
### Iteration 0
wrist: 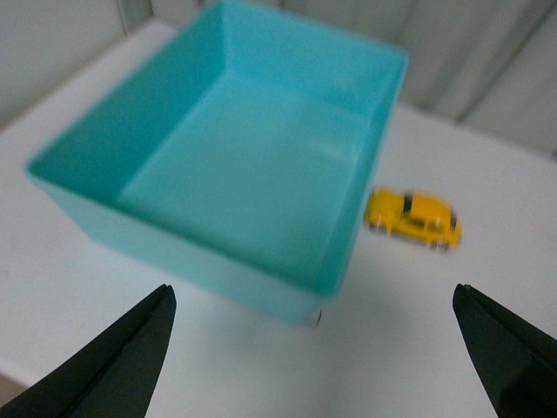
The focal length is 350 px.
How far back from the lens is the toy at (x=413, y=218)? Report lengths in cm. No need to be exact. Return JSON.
{"estimate_cm": 35}
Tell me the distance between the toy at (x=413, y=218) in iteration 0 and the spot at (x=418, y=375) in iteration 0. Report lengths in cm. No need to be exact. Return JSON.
{"estimate_cm": 15}

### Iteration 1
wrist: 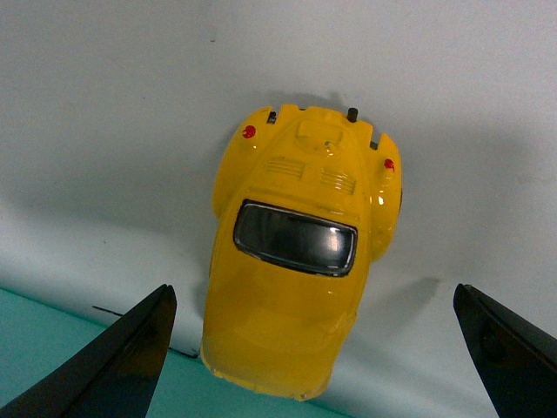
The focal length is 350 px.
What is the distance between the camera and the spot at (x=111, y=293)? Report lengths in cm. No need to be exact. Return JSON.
{"estimate_cm": 14}
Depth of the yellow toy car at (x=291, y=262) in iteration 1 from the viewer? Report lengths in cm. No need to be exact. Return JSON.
{"estimate_cm": 7}
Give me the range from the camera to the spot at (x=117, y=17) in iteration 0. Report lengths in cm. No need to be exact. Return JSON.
{"estimate_cm": 52}

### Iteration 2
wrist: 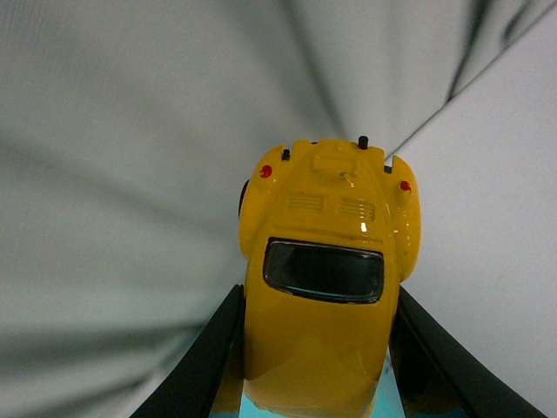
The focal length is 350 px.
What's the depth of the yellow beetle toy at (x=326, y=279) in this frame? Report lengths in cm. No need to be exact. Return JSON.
{"estimate_cm": 8}
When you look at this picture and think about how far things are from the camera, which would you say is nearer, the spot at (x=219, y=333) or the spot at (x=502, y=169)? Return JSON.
{"estimate": "spot at (x=219, y=333)"}

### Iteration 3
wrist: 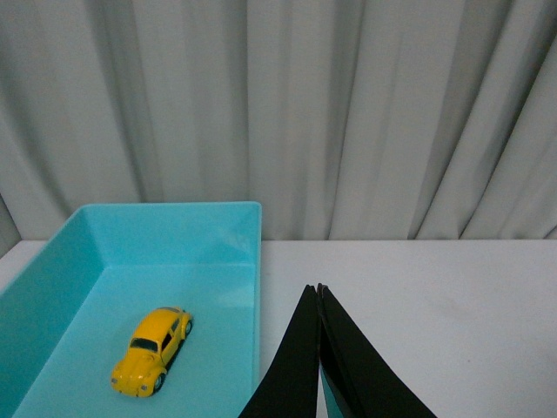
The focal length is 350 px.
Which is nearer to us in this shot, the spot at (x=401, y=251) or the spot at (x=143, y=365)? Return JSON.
{"estimate": "spot at (x=143, y=365)"}
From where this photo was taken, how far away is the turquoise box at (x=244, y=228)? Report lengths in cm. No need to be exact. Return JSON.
{"estimate_cm": 48}

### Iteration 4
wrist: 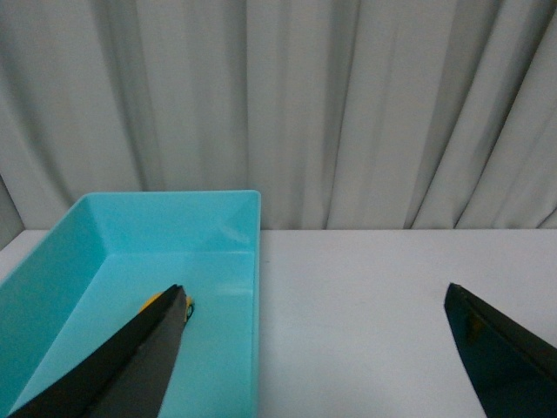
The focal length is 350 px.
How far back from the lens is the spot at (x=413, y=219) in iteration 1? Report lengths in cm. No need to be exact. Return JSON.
{"estimate_cm": 10}

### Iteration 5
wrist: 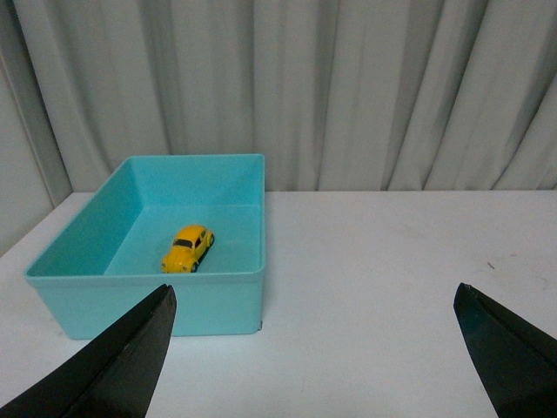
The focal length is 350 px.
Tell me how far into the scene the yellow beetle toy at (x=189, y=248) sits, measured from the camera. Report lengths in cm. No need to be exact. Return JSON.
{"estimate_cm": 46}
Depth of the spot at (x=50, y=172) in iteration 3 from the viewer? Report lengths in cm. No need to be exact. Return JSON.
{"estimate_cm": 50}
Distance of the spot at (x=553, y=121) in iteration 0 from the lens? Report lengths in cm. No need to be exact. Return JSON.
{"estimate_cm": 45}
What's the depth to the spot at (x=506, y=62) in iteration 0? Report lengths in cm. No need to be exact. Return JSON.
{"estimate_cm": 41}
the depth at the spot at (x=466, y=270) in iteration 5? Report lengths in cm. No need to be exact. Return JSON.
{"estimate_cm": 51}
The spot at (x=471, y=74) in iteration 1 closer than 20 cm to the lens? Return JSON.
{"estimate": true}
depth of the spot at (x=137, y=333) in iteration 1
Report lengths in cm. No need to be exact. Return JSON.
{"estimate_cm": 8}
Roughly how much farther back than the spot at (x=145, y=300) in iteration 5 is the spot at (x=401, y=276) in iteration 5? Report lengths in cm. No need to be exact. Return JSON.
{"estimate_cm": 41}
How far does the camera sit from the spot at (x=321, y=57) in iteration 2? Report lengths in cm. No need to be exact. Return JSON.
{"estimate_cm": 20}
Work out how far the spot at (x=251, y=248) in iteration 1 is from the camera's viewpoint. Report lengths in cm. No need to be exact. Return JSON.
{"estimate_cm": 8}
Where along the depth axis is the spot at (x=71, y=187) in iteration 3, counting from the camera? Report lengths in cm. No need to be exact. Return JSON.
{"estimate_cm": 51}
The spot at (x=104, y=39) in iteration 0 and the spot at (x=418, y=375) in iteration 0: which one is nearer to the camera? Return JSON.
{"estimate": "spot at (x=418, y=375) in iteration 0"}
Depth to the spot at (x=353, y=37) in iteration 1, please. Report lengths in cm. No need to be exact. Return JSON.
{"estimate_cm": 8}
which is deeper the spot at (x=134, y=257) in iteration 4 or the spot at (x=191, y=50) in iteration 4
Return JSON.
{"estimate": "spot at (x=134, y=257) in iteration 4"}
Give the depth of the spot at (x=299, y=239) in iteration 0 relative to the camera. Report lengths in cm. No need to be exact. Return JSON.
{"estimate_cm": 36}
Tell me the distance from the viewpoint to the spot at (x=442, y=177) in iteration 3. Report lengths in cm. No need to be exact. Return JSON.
{"estimate_cm": 52}
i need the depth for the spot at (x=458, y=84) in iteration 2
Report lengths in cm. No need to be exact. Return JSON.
{"estimate_cm": 37}
